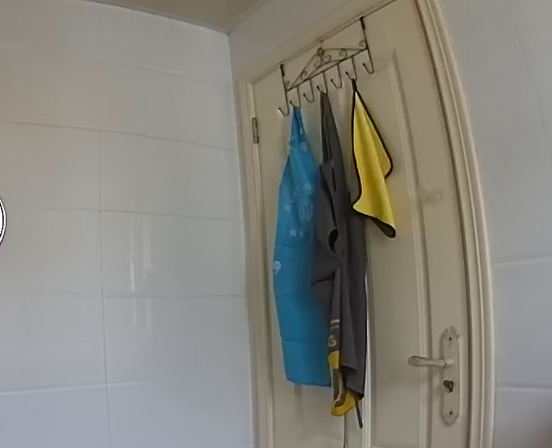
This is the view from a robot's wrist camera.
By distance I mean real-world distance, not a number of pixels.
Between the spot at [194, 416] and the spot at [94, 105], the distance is 1.16 m.
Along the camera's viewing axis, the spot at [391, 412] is 1.24 m out.
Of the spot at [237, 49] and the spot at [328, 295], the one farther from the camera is the spot at [237, 49].
